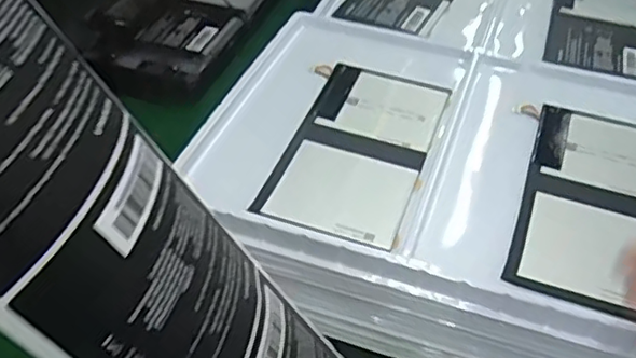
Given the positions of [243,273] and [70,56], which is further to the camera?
[243,273]

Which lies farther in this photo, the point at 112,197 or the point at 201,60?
the point at 201,60

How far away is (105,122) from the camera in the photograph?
0.681 feet

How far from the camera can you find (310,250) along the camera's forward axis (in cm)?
39.6

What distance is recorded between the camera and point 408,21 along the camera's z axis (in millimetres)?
614

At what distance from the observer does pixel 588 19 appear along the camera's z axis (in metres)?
0.62

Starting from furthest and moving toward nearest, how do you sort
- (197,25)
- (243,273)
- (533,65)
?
(197,25), (533,65), (243,273)

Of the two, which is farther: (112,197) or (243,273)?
(243,273)

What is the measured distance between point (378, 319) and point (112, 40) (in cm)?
40.6

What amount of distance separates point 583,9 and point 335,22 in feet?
0.81

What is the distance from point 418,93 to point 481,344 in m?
0.20

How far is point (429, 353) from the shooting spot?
1.357 ft

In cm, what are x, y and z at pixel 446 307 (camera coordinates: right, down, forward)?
(7.4, 7.4, 38.2)

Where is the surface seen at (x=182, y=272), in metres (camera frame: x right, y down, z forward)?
(-0.043, 0.030, 0.219)

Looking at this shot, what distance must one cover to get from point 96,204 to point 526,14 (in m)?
0.51

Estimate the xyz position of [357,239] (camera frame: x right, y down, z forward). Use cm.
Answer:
(2.4, 3.6, 40.2)

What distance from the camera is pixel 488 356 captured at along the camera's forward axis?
0.40 m

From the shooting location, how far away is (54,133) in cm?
18.6

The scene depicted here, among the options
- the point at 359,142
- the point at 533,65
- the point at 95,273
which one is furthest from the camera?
the point at 533,65

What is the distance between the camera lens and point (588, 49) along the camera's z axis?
0.58m

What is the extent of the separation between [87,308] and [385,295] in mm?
230

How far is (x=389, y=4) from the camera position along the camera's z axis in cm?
63.2

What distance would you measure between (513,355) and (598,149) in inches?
6.46
